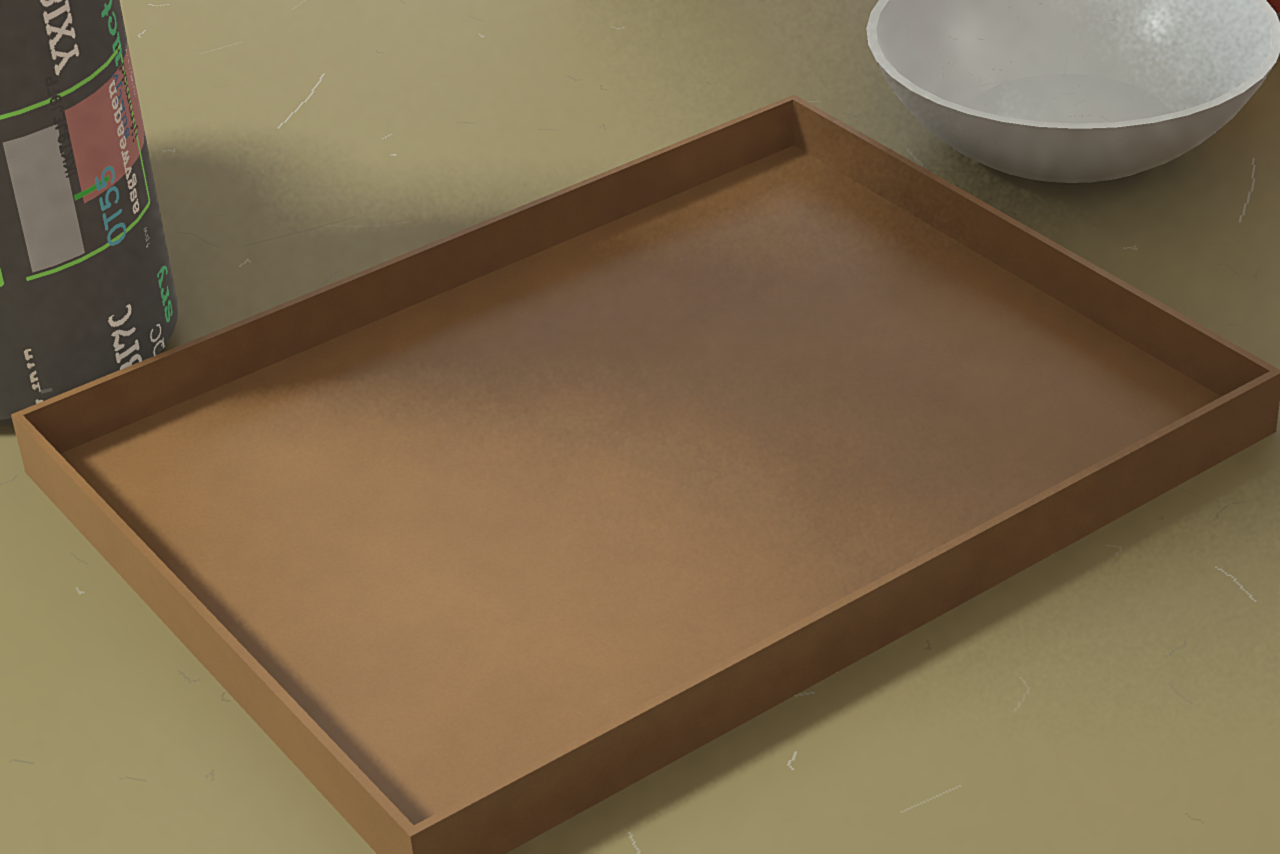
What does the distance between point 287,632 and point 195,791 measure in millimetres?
53

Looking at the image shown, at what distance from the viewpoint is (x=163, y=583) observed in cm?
60.7

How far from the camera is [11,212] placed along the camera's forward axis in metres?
0.65

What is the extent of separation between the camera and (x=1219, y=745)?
56.4cm

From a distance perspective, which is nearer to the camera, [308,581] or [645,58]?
[308,581]

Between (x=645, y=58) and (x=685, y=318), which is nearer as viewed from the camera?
(x=685, y=318)

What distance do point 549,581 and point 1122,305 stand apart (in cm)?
18.2

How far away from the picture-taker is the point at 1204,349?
666 mm

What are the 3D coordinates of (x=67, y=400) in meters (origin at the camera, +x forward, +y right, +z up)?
(0.669, -0.152, 0.007)

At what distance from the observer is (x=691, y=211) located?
0.76m

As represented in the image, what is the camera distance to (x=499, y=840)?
546 mm

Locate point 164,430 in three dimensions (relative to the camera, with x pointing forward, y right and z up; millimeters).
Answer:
(681, -129, -1)

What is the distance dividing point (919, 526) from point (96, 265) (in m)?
0.23

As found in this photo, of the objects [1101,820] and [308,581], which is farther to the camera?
[308,581]

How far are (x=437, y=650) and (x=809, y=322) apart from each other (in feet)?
0.54

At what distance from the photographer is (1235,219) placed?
29.34 inches

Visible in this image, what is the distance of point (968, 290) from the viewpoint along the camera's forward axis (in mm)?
716

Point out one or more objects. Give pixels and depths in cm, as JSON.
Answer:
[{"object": "tray", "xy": [628, 467], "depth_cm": 65.6}]
